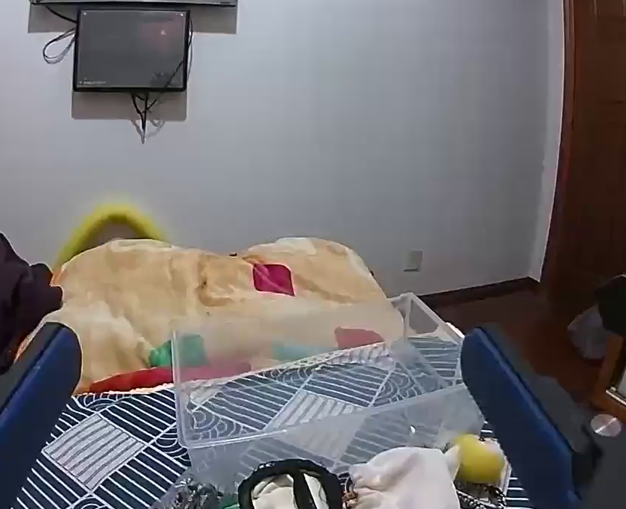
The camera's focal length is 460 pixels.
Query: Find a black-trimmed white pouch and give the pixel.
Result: x=294, y=505
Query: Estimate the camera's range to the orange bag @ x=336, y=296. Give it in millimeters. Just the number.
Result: not found
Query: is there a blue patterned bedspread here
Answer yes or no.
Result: yes
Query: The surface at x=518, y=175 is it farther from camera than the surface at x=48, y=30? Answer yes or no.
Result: yes
